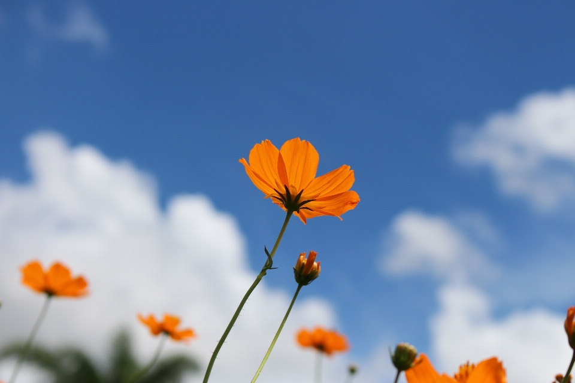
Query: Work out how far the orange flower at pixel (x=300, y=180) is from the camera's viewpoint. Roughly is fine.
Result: Roughly 27 centimetres
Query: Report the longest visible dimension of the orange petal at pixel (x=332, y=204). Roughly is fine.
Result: Roughly 3 centimetres
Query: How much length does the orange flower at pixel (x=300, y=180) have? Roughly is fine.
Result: Roughly 6 centimetres
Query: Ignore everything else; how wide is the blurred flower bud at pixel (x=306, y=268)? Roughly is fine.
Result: Roughly 1 centimetre
